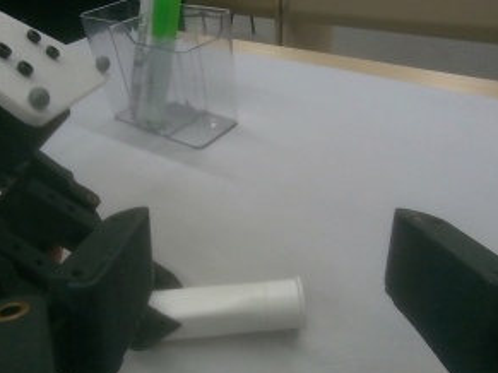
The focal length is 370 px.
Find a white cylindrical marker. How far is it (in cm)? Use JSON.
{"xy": [226, 310], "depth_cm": 18.4}
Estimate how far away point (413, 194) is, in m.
0.269
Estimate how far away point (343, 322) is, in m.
0.197
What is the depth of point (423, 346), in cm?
18.4
